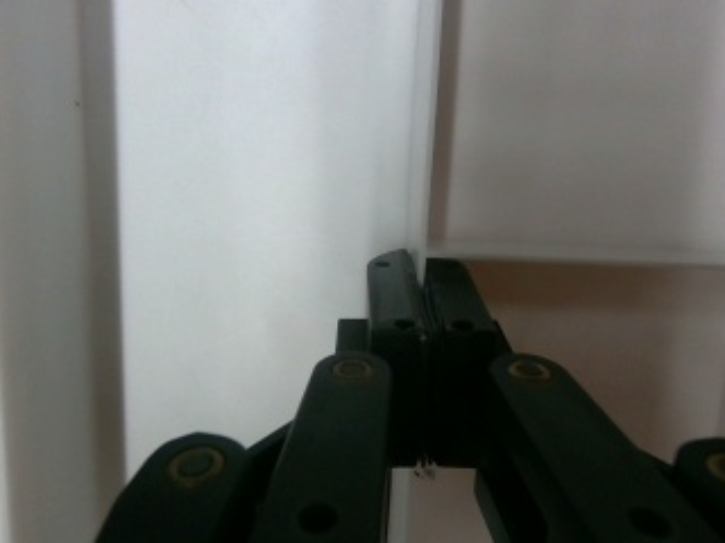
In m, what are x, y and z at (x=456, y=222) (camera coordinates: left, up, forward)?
(-0.036, 0.019, 0.190)

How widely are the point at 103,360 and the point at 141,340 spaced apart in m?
0.019

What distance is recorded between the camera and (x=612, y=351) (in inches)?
7.58

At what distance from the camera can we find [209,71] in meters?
0.187

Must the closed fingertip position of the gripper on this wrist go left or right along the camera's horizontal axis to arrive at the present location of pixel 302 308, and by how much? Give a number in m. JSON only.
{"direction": "left", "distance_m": 0.032}

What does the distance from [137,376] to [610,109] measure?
214 millimetres

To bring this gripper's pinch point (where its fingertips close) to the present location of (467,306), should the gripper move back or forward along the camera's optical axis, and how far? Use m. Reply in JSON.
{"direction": "back", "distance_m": 0.018}

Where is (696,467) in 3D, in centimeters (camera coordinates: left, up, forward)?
(-4.1, -2.4, 6.0)

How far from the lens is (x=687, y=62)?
18.1 cm

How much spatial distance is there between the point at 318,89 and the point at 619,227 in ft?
0.415

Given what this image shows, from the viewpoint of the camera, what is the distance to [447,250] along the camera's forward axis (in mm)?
191

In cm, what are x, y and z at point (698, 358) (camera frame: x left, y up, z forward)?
(-13.2, -3.4, 19.1)

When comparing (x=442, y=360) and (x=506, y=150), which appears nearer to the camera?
(x=442, y=360)

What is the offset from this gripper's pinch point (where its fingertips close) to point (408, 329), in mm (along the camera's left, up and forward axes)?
(0, -4, -24)

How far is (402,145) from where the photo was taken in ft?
0.609

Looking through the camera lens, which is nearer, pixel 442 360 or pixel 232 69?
pixel 442 360

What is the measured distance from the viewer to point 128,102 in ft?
0.621

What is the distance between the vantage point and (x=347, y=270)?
191 mm

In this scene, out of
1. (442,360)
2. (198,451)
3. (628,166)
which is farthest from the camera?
(628,166)

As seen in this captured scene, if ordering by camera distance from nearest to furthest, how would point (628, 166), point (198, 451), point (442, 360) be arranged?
1. point (198, 451)
2. point (442, 360)
3. point (628, 166)

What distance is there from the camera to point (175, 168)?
0.191m

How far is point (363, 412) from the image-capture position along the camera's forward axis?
0.068 metres

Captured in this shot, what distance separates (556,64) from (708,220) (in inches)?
3.27

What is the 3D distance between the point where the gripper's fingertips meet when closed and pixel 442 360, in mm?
29

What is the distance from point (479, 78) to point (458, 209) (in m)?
0.050

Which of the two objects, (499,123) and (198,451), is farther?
(499,123)

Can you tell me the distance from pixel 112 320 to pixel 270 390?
0.231 feet
